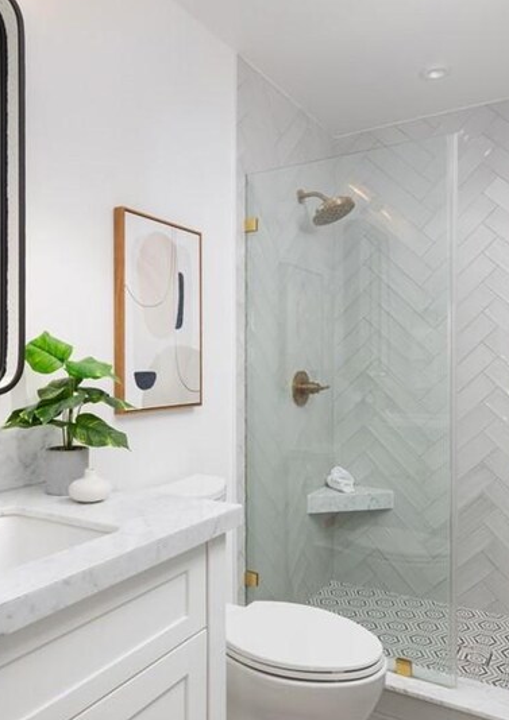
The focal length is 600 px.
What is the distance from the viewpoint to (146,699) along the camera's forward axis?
0.97m

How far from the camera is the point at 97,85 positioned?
1733 millimetres

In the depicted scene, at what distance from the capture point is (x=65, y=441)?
54.8 inches

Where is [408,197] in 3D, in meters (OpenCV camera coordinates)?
(0.57, -0.59, 2.30)

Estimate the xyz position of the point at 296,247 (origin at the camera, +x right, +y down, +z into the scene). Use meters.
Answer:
(0.17, -0.46, 2.53)

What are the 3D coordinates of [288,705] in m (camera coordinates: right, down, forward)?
(0.08, 0.87, 1.45)

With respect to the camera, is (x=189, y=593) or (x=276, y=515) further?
(x=276, y=515)

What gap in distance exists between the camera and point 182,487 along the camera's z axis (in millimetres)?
1846

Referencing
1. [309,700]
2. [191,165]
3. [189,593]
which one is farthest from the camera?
[191,165]

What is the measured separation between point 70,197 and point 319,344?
1.24 meters

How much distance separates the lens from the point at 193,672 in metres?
1.10

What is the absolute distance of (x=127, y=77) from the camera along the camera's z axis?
1.85 metres

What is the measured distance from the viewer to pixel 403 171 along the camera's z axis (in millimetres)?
2294

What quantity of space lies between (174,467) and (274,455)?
62 cm

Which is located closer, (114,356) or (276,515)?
(114,356)

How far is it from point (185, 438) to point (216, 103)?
123 cm

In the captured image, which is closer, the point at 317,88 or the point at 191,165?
the point at 191,165

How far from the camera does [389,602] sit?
238cm

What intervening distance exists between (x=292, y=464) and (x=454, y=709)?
3.50ft

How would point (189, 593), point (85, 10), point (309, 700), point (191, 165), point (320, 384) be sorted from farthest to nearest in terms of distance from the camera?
1. point (320, 384)
2. point (191, 165)
3. point (85, 10)
4. point (309, 700)
5. point (189, 593)

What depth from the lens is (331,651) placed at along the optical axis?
1.51 meters

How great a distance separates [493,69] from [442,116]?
0.46 metres

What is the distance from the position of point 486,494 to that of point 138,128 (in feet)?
7.15
